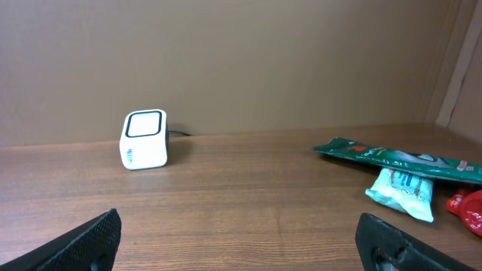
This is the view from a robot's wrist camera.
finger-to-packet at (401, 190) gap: 358 mm.
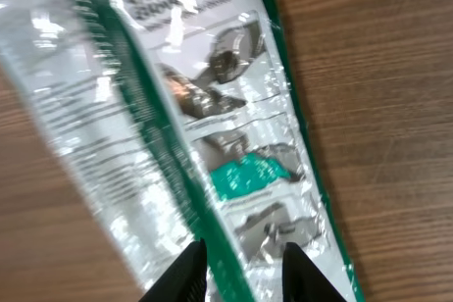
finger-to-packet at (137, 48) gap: 104 mm.
